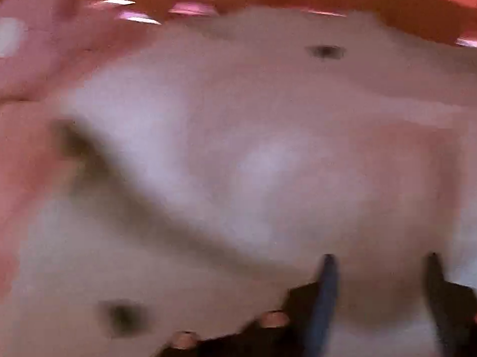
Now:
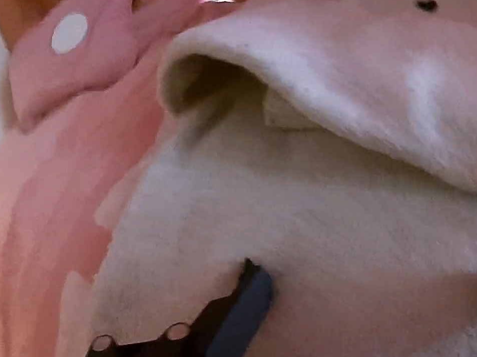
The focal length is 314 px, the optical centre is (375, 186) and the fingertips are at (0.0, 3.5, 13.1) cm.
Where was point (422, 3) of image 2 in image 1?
[320, 50]
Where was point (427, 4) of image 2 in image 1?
[324, 52]
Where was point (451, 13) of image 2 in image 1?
[348, 62]
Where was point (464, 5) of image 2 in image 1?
[365, 53]
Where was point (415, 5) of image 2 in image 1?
[311, 52]
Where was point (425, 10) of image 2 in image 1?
[319, 59]
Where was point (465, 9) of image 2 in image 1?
[365, 58]
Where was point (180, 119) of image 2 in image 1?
[66, 166]
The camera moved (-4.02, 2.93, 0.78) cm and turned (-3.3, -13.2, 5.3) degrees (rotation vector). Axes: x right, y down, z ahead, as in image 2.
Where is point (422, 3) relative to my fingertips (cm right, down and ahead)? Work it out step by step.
Match in image 1: (320, 50)
Lens distortion: too large to triangulate
Estimated depth ≈ 22.1 cm
Right of the camera ≈ 3.8 cm
Down from the camera ≈ -14.8 cm
From the fingertips = (right, down, depth) - fingertips = (3.8, -14.8, 22.1) - (0.0, 3.5, 13.1) = (3.8, -18.3, 9.0) cm
Between the fingers? no
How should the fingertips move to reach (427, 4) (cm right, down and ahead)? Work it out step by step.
Match in image 1: (324, 52)
Lens distortion: too large to triangulate
Estimated depth ≈ 22.1 cm
Right of the camera ≈ 4.2 cm
Down from the camera ≈ -14.7 cm
From the fingertips = (right, down, depth) - fingertips = (4.2, -14.7, 22.1) - (0.0, 3.5, 13.1) = (4.2, -18.2, 9.0) cm
Between the fingers? no
